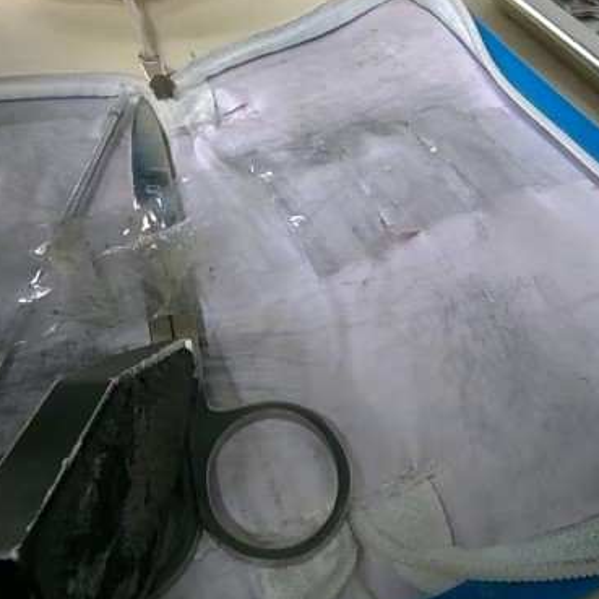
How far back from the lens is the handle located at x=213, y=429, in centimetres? ~9.8 cm
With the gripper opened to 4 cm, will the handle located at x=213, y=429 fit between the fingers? yes
